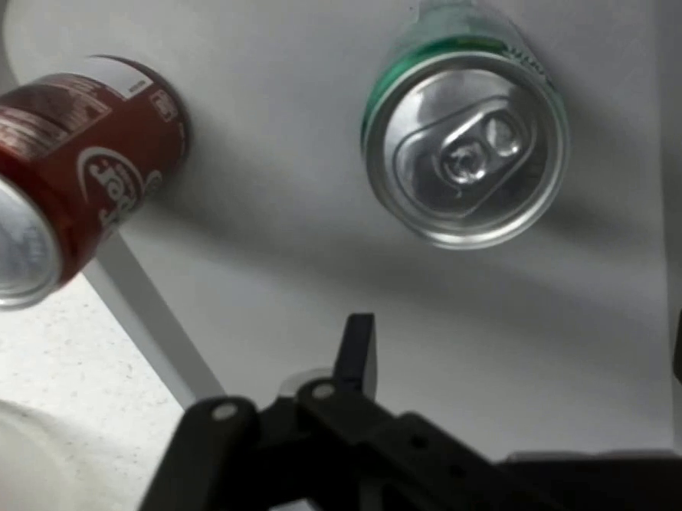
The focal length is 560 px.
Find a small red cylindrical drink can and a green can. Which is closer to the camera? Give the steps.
Small red cylindrical drink can: pixel (46, 163), depth ≈ 16.6 cm
Green can: pixel (465, 127), depth ≈ 14.3 cm
Comparison: 14.3 < 16.6
Answer: green can
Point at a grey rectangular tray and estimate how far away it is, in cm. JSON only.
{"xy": [526, 324], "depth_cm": 31.2}
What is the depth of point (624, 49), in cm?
23.0
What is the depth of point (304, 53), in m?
0.233
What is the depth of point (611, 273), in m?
0.292
